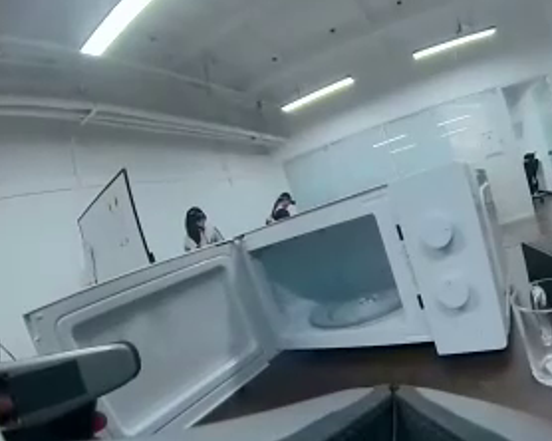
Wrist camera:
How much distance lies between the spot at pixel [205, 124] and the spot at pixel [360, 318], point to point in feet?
14.7
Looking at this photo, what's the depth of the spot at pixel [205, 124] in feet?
14.8
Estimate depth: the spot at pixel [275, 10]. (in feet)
12.1
